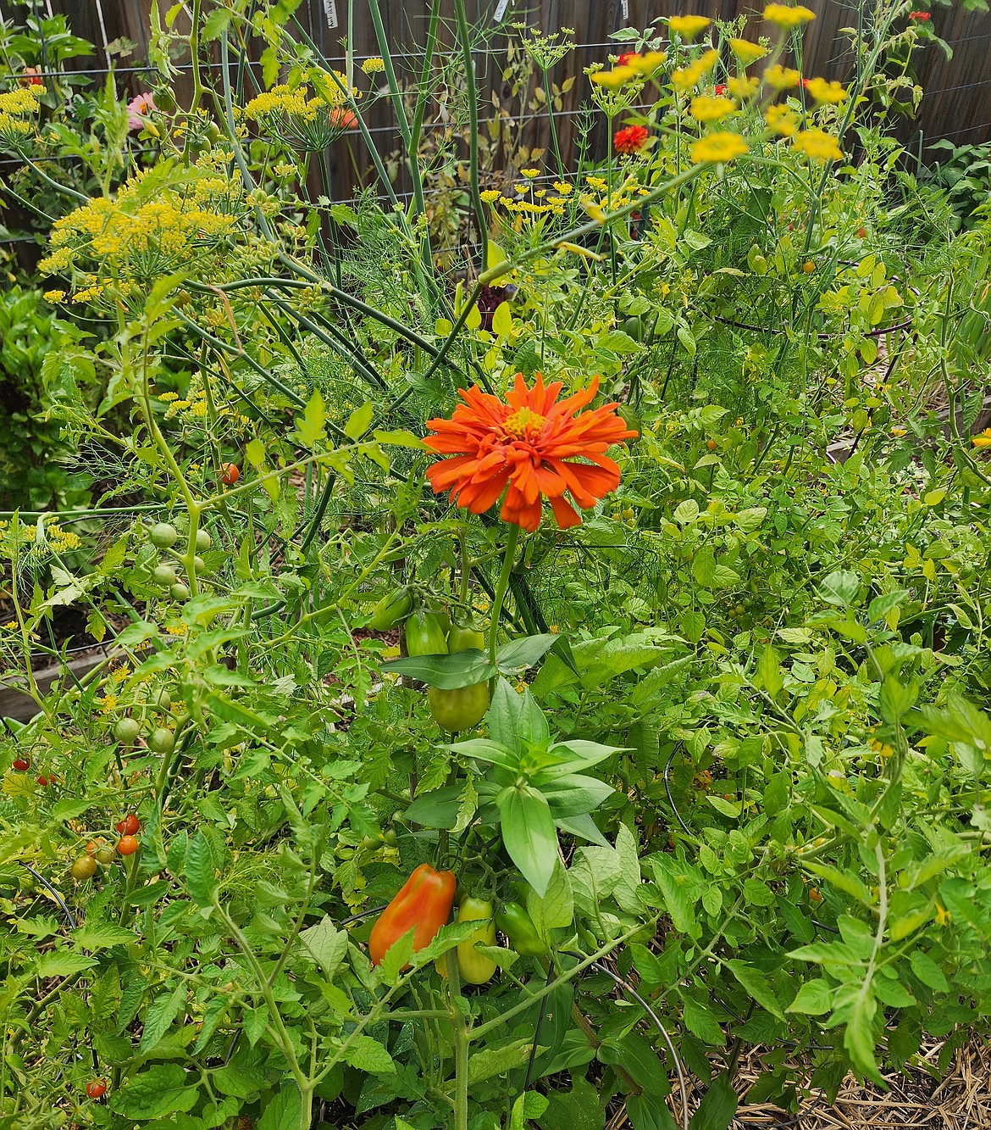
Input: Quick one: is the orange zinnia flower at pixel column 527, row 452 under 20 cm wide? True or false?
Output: True.
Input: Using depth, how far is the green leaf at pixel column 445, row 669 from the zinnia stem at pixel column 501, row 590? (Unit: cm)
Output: 6.0 cm.
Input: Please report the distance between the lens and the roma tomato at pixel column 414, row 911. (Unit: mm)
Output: 705 mm.
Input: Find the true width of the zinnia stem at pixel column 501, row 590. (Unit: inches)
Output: 0.2 in.
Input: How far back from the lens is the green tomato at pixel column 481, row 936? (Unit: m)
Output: 0.690 m.
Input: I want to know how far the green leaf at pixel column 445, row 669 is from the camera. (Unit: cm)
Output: 70.0 cm.
